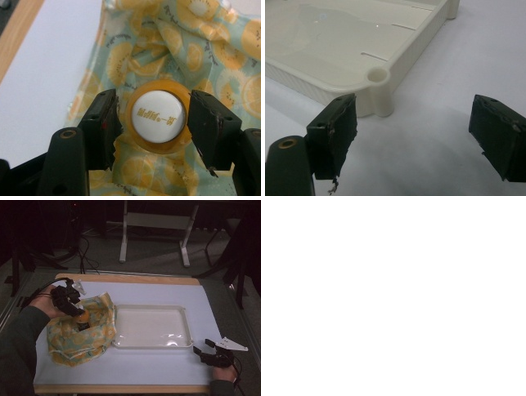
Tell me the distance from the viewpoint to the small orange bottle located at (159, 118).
97 millimeters
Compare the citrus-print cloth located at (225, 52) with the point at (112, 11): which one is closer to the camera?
the point at (112, 11)
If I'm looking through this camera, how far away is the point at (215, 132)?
74 millimeters
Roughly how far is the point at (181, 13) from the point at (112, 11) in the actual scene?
71 millimeters
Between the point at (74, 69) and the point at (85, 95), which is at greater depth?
the point at (74, 69)
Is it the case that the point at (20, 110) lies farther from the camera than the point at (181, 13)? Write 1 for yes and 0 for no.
1
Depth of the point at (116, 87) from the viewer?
186 millimeters
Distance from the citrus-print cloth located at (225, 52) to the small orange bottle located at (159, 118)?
137 millimeters
